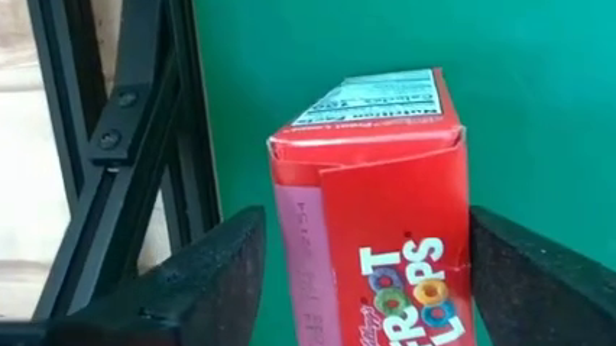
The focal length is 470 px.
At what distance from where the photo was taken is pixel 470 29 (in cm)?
19.6

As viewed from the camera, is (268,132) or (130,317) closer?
(130,317)

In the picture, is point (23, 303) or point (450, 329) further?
point (23, 303)

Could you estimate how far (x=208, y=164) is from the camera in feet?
0.753

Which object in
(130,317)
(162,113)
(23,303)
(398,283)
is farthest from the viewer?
(23,303)

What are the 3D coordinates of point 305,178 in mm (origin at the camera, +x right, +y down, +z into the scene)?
(0, 1, 95)

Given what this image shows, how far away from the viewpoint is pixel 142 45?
17.5cm

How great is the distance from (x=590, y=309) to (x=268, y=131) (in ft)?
0.589

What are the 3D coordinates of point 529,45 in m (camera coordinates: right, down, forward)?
(0.095, -0.054, 0.193)

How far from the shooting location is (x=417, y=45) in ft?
0.661

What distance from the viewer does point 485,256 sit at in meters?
0.093

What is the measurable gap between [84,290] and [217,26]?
12.6 centimetres

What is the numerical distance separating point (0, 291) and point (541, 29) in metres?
0.326

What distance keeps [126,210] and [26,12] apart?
0.129m

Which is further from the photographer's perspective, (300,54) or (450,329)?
(300,54)

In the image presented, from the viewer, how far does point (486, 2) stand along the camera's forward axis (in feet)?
0.628

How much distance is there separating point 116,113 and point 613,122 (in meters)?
0.204

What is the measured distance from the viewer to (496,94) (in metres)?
0.203

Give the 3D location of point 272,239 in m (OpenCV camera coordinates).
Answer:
(-0.018, 0.034, 0.244)

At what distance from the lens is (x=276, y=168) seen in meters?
0.098

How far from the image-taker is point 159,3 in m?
0.178

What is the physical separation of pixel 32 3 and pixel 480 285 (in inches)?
8.46

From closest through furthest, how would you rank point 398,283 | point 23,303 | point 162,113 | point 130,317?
point 130,317 < point 398,283 < point 162,113 < point 23,303
